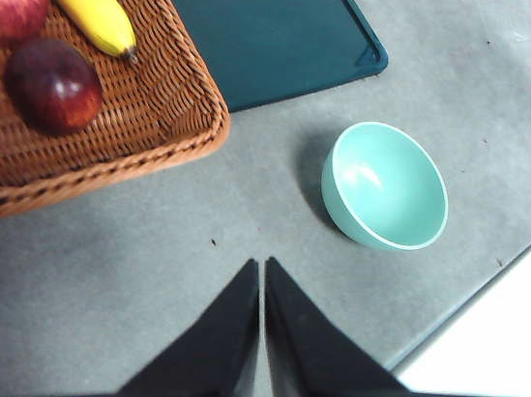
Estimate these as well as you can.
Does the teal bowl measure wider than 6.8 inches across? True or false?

false

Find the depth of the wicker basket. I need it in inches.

14.4

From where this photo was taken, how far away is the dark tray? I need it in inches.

19.1

